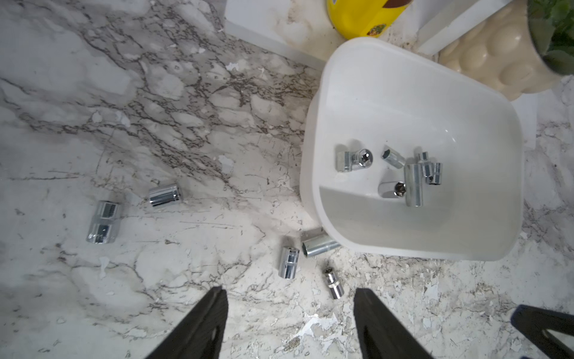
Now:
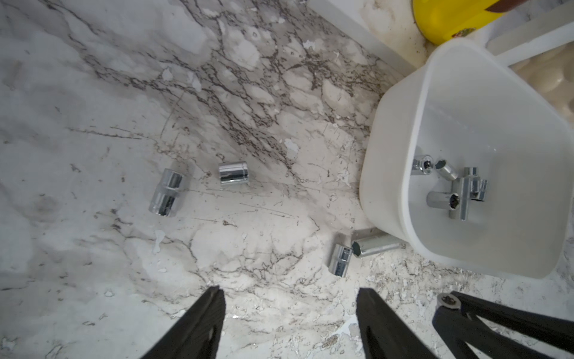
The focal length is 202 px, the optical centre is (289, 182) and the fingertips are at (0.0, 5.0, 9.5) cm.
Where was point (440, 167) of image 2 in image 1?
[386, 158]
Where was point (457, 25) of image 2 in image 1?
[366, 25]
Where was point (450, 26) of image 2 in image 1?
[361, 26]
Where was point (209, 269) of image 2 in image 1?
[156, 286]
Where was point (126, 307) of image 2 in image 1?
[78, 332]
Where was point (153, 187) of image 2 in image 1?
[90, 219]
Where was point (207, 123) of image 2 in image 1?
[139, 154]
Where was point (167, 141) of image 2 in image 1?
[103, 175]
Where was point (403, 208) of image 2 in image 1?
[317, 204]
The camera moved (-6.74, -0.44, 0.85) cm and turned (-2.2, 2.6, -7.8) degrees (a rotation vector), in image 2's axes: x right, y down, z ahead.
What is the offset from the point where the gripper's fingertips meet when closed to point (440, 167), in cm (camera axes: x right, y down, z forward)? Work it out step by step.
Same point in image 1: (386, 158)
Lens distortion: small
Corrected for the turn = (386, 158) rotated by (2.2, -2.6, 7.8) degrees = (378, 163)
Disparity in x = 378 − 440 = -62 px
Pixels from centre = 378 − 289 = 89 px
Depth = (focal length × move right − pixels from centre × move ahead) ÷ disparity = (202 × (-6.74) − 89 × 0.85) ÷ (-62) = (-1361.48 − 75.65) ÷ (-62) = -1437.13 ÷ (-62) = 23.2 cm
Right of the camera = (x − centre x) × depth ÷ focal length = (440 − 289) × 23.2 ÷ 202 = 17.3 cm
Down from the camera = (y − centre y) × depth ÷ focal length = (167 − 182) × 23.2 ÷ 202 = -1.7 cm
From the fingertips = (right, down, depth) − fingertips = (17.3, -1.7, 23.2) − (0.0, 5.0, 9.5) = (17.3, -6.7, 13.7) cm
Would closing now pinch that exact spot? no
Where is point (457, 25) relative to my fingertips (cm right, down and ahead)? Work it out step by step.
Same point in image 1: (366, 25)
Lens distortion: small
Corrected for the turn = (366, 25) rotated by (2.2, -2.6, 7.8) degrees = (379, 27)
Disparity in x = 379 − 457 = -78 px
Pixels from centre = 379 − 289 = 90 px
Depth = (focal length × move right − pixels from centre × move ahead) ÷ disparity = (202 × (-6.74) − 90 × 0.85) ÷ (-78) = (-1361.48 − 76.5) ÷ (-78) = -1437.98 ÷ (-78) = 18.4 cm
Right of the camera ≈ 15.3 cm
Down from the camera ≈ -13.5 cm
From the fingertips = (right, down, depth) − fingertips = (15.3, -13.5, 18.4) − (0.0, 5.0, 9.5) = (15.3, -18.5, 8.9) cm
Would closing now pinch that exact spot? no
